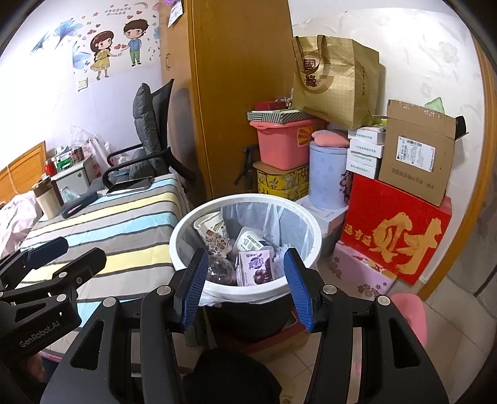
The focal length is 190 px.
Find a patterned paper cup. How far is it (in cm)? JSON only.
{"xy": [214, 231], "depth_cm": 36.2}
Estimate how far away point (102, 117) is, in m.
1.00
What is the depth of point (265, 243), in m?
0.34
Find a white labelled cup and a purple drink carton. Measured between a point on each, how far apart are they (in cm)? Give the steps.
White labelled cup: at (248, 241), depth ≈ 35.4 cm
Purple drink carton: at (256, 267), depth ≈ 27.2 cm
Offset in the image plane ≈ 2.7 cm
Depth offset = 35.4 − 27.2 = 8.2 cm
Total distance = √(offset in the image plane² + depth offset²) = √(2.7² + 8.2²) = 8.6 cm
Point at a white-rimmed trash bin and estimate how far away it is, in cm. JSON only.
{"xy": [183, 230], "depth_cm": 32.0}
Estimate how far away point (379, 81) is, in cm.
46.6
